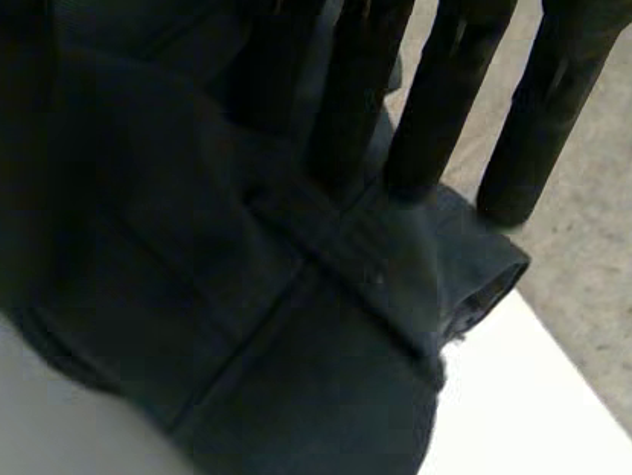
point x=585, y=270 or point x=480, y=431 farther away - point x=585, y=270
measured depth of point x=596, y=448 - 39.1 cm
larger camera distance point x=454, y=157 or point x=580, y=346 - point x=454, y=157
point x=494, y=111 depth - 56.2 cm
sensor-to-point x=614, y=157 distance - 50.6 cm
